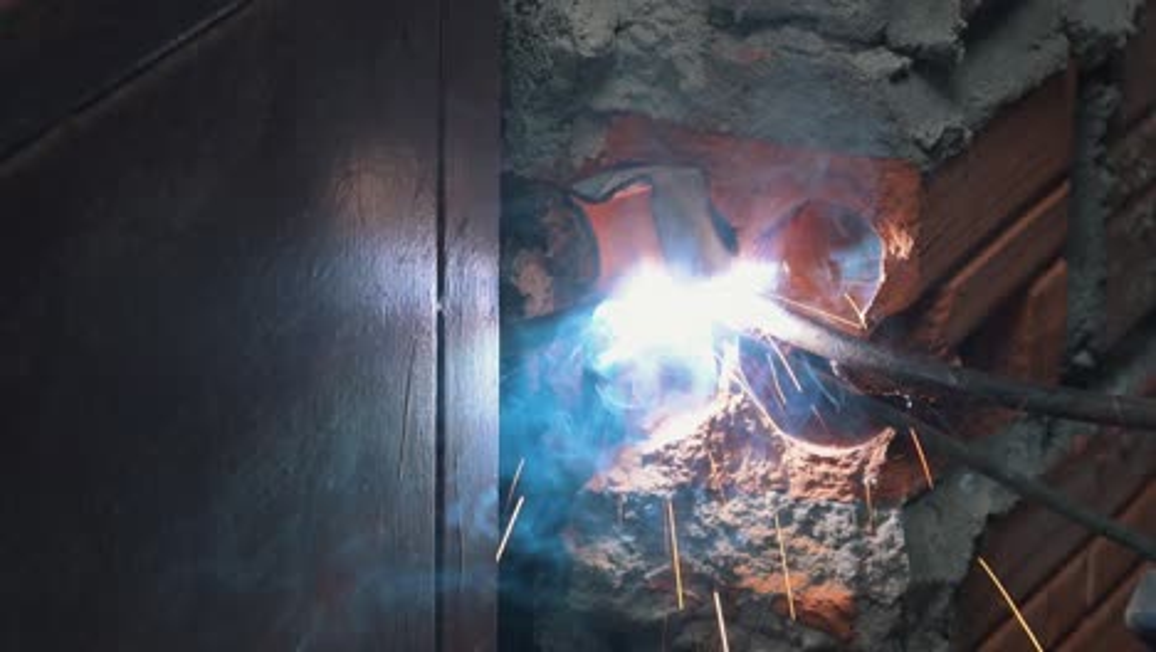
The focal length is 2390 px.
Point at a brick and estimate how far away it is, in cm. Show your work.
Position in the image: (875, 191)
Opposite edges: (584, 171), (1053, 186)
Apparent size = sqrt((1053 - 584)**2 + (186 - 171)**2) = 469 px
Physical size ~ 13.0 cm
Distance = focal length * physical size / apparent size = 2390 * 13.0 / 469 = 66.2 cm
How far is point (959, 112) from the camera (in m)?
0.66
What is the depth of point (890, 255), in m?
0.66
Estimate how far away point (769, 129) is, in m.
0.65
